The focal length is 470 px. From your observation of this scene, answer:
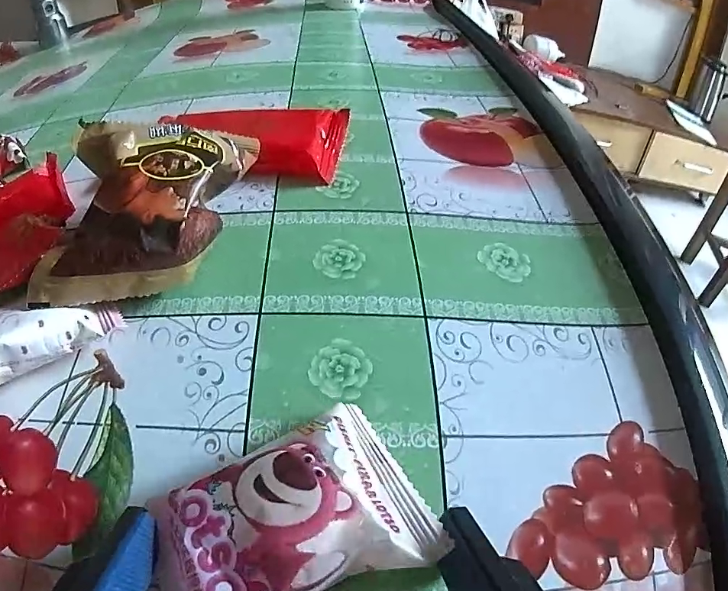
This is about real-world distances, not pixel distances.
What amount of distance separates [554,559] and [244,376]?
0.365 feet

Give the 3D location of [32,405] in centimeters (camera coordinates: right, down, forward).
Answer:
(-11.6, 3.4, 13.3)

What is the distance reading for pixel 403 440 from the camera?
0.135 meters

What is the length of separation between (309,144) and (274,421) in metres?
0.138

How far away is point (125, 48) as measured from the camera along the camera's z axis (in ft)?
1.360

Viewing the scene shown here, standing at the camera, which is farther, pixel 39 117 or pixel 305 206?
pixel 39 117

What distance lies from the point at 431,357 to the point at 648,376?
3.44 inches

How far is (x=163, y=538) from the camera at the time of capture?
0.098 metres

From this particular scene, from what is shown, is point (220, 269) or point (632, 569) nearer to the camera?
point (632, 569)

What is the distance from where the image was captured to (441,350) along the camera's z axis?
15.8cm

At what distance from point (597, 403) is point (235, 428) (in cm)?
12.1

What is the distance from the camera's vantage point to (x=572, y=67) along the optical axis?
1.609 metres

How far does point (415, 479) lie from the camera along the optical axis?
12.7 centimetres

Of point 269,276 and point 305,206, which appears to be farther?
point 305,206

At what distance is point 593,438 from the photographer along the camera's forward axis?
13.8 centimetres

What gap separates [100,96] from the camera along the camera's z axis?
1.036 ft

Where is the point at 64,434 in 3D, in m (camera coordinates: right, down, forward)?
(-0.098, 0.042, 0.127)

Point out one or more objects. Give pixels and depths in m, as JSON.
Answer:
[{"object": "pink bear packet", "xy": [288, 528], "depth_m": 0.091}]
